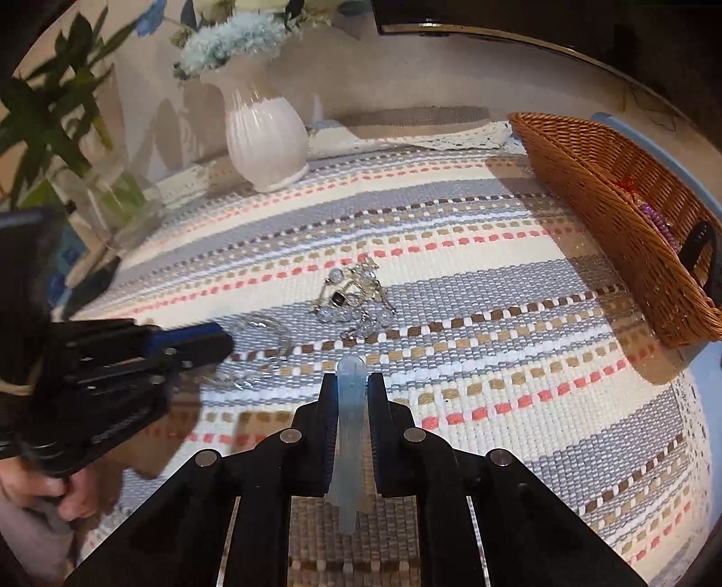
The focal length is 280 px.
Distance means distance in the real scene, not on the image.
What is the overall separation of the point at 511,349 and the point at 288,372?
0.419ft

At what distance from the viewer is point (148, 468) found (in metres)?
0.127

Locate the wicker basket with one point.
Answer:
(600, 211)

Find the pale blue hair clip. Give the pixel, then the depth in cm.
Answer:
(349,433), 10.5 cm

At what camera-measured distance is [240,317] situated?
19.0 cm

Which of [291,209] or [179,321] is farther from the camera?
[291,209]

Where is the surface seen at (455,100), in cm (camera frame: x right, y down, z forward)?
(14.8, -30.8, 30.8)

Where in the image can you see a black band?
(696,244)

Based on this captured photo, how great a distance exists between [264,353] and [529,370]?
15.7 centimetres

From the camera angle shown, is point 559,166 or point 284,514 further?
point 559,166

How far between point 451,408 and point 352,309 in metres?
0.084

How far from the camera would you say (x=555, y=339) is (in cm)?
13.2

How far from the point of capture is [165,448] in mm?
136

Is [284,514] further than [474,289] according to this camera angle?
No

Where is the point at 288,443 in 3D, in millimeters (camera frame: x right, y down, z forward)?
(-19, 39, 73)

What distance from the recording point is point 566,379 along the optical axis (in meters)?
0.116

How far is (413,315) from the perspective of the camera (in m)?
0.163

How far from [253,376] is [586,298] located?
0.734 feet

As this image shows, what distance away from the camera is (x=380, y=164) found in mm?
290

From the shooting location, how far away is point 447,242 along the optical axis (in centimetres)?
19.4
